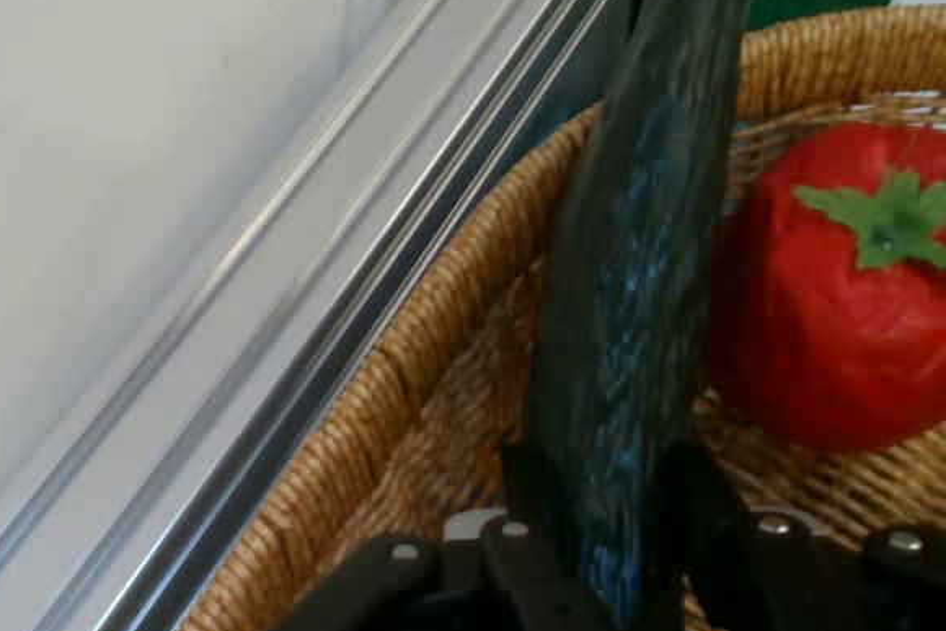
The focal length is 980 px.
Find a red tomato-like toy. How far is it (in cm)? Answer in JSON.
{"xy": [827, 305], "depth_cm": 20.8}
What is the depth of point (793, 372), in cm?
21.7
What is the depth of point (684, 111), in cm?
17.0
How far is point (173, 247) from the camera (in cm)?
40.0
